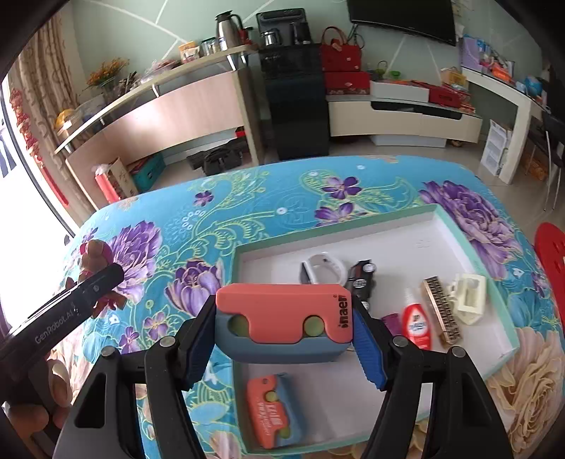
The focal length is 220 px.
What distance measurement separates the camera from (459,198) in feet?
0.93

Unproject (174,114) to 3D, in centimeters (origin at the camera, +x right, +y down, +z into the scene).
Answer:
(-72.1, -86.4, 114.4)

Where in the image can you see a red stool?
(551, 258)

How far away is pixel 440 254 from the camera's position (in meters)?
0.23

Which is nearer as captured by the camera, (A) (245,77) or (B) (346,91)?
(A) (245,77)

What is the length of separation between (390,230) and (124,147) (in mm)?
1840

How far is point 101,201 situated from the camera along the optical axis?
3.731ft

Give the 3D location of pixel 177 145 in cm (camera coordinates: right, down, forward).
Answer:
(-84.5, -79.5, 149.0)

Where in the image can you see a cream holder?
(470, 300)

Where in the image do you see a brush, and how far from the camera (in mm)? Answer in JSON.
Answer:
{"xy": [441, 311], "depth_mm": 171}

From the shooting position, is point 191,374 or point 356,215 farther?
point 356,215

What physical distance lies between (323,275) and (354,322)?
15.0 cm

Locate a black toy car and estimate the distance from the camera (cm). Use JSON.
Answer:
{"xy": [360, 279], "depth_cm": 20.2}

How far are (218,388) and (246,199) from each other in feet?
0.94

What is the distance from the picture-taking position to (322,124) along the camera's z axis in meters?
1.11

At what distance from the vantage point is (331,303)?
102 mm

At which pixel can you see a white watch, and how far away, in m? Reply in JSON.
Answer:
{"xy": [325, 268], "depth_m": 0.253}

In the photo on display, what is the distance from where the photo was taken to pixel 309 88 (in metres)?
0.94

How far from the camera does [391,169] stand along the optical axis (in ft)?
1.16

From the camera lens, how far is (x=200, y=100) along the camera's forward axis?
1.09 m

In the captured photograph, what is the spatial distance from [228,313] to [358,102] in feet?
4.37

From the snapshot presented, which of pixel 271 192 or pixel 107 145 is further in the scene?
pixel 107 145

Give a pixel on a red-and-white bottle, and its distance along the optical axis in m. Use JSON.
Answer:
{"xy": [417, 325], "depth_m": 0.167}
